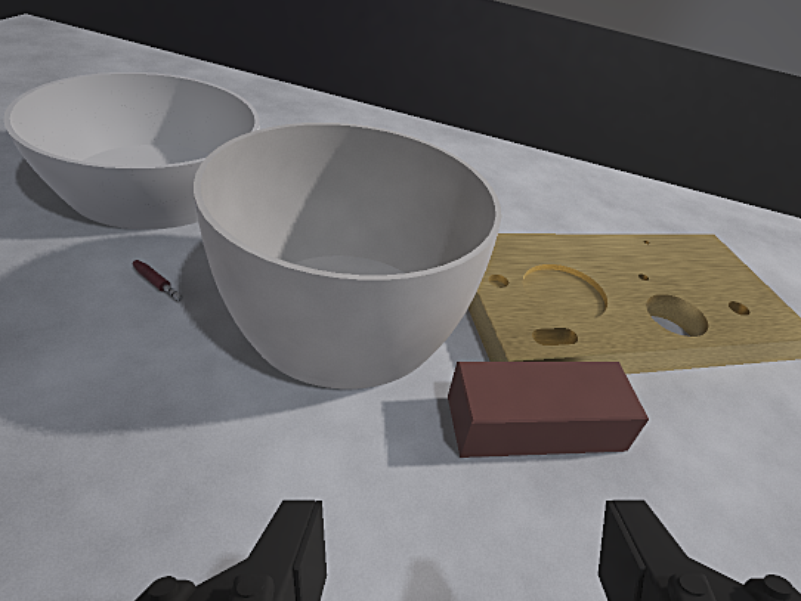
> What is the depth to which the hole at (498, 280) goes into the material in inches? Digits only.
0.2
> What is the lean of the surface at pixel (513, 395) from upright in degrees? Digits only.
90
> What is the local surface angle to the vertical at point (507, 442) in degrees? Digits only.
0
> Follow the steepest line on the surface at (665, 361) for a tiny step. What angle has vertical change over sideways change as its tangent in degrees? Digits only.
90
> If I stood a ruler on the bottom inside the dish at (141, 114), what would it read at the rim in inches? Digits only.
1.8
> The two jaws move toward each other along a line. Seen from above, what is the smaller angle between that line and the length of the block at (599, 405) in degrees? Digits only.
9
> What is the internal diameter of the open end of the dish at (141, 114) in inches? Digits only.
5.3
